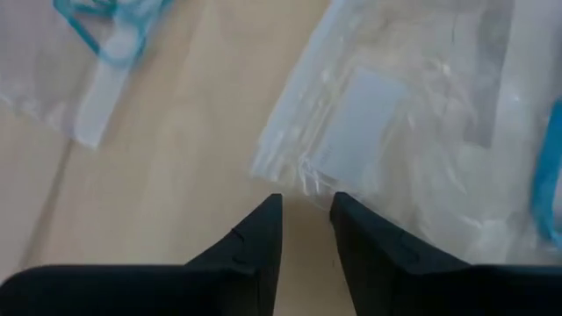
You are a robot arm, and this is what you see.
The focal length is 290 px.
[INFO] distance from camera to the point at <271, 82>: 4.8 in.
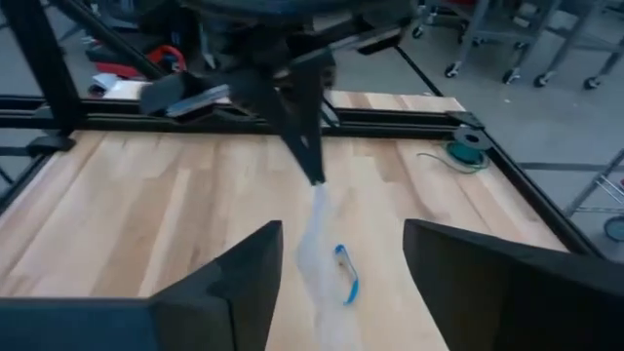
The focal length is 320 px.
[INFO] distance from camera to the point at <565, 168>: 74.6 in.
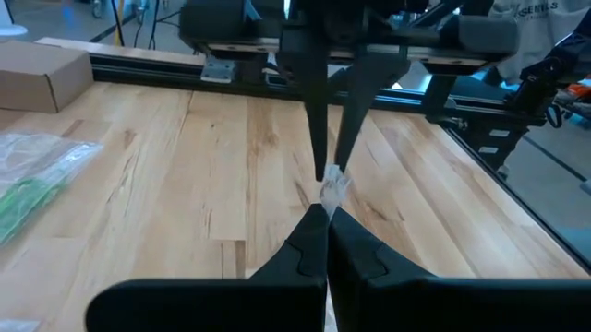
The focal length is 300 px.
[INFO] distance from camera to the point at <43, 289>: 8.3 in.
